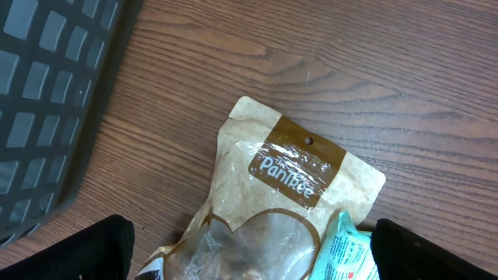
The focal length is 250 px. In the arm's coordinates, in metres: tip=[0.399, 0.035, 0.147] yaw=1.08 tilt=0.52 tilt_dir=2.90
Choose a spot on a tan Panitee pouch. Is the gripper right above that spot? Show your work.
Tan Panitee pouch: at (289, 180)
Where the gripper would land: (268, 185)
Error right in the picture ≈ 0.019 m
Error up in the picture ≈ 0.005 m
Picture right, in the arm's axes = (cos(yaw), sin(yaw)) = (cos(1.08), sin(1.08)) = (0.471, 0.882)
Picture up, in the arm's axes = (-sin(yaw), cos(yaw)) = (-0.882, 0.471)
Move = error right × picture right + error up × picture up = 0.019 × (0.471, 0.882) + 0.005 × (-0.882, 0.471) = (0.005, 0.019) m
Target = tip + move = (0.399, 0.035) + (0.005, 0.019) = (0.404, 0.054) m
Distance to move = √(0.005² + 0.019²) = 0.01965 m
Lined up (within 0.02 m)? 0.01965 < 0.02, so yes
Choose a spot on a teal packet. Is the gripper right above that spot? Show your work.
Teal packet: at (345, 261)
Where the gripper would land: (268, 185)
Error right in the picture ≈ 0.063 m
Error up in the picture ≈ -0.059 m
Picture right, in the arm's axes = (cos(yaw), sin(yaw)) = (cos(1.08), sin(1.08)) = (0.471, 0.882)
Picture up, in the arm's axes = (-sin(yaw), cos(yaw)) = (-0.882, 0.471)
Move = error right × picture right + error up × picture up = 0.063 × (0.471, 0.882) + (-0.059) × (-0.882, 0.471) = (0.082, 0.028) m
Target = tip + move = (0.399, 0.035) + (0.082, 0.028) = (0.481, 0.063) m
Distance to move = √(0.082² + 0.028²) = 0.087 m
Lined up (within 0.02 m)? 0.087 ≥ 0.02, so no
